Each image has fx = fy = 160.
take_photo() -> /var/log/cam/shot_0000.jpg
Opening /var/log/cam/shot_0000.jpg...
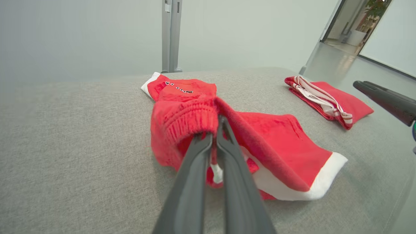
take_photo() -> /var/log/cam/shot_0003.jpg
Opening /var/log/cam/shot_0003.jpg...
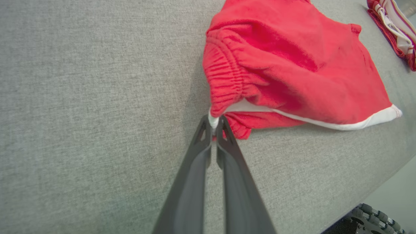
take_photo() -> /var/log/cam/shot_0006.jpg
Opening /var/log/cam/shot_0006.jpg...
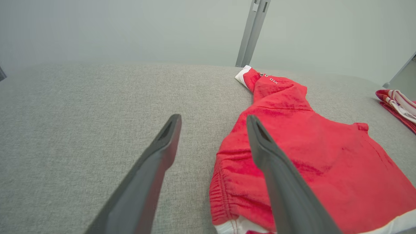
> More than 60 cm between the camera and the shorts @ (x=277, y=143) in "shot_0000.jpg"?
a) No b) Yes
a)
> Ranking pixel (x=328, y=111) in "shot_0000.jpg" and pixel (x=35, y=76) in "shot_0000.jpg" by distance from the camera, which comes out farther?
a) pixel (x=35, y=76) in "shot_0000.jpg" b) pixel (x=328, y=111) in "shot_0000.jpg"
a)
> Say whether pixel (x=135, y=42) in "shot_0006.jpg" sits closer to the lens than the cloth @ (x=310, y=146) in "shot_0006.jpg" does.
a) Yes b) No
b)
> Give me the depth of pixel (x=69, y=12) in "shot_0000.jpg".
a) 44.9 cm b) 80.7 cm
a)
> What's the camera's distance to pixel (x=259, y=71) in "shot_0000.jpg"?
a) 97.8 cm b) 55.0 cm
b)
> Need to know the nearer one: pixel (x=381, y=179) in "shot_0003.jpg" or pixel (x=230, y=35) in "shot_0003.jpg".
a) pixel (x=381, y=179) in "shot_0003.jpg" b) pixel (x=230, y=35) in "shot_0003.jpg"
b)
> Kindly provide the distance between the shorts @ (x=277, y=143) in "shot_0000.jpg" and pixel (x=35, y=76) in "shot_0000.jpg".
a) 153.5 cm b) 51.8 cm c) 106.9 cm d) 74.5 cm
d)
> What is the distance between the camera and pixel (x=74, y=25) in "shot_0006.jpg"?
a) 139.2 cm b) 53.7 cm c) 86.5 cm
b)
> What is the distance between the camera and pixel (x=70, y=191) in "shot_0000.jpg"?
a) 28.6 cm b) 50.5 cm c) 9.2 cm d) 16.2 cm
d)
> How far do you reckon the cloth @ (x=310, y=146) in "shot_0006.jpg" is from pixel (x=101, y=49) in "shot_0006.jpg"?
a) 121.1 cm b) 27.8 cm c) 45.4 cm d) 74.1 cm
d)
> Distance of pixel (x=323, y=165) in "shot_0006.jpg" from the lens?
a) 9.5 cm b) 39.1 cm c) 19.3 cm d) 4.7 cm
c)
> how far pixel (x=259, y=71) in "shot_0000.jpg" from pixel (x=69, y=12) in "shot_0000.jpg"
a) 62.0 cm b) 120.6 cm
a)
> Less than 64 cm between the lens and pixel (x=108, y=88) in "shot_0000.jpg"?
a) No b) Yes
b)
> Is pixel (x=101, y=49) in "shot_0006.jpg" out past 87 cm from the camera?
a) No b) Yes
a)
